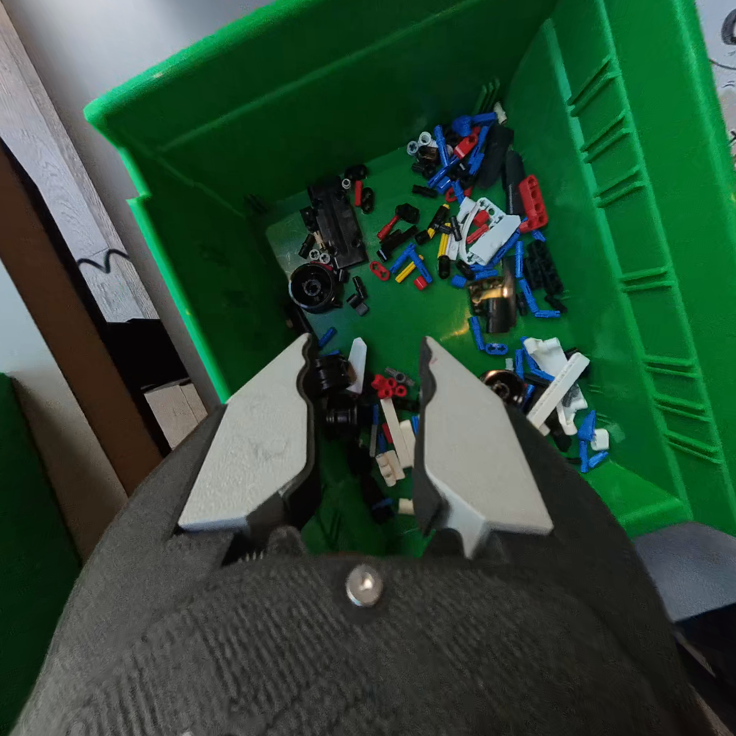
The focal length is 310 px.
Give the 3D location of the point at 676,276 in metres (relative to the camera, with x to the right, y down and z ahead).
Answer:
(0.138, -0.041, 0.140)

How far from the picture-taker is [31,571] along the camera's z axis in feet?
0.48

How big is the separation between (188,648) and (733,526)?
24.6 cm

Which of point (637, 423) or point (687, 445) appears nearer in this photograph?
point (687, 445)

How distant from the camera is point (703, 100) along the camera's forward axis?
0.11 m

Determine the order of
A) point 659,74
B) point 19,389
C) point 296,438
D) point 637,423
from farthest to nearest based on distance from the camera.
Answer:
1. point 637,423
2. point 19,389
3. point 659,74
4. point 296,438

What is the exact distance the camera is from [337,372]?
20.3cm

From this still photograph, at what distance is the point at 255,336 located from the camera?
166 mm

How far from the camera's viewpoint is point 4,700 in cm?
12.4

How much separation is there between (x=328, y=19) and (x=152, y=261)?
0.603 ft

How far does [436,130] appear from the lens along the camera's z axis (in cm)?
19.3

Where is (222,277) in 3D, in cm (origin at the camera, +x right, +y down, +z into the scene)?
(-7.3, -4.5, 15.6)

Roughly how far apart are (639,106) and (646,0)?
0.03 m

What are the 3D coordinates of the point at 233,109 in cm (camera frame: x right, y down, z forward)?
(-5.9, -11.2, 13.5)

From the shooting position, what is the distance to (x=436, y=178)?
0.662 ft

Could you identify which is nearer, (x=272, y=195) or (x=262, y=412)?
(x=262, y=412)

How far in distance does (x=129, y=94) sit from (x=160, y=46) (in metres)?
0.15

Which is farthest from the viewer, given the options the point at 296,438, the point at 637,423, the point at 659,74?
the point at 637,423

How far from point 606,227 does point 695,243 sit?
0.04 meters

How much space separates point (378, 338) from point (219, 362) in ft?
0.39

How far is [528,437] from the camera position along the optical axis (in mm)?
82

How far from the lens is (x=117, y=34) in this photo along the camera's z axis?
20.3 centimetres
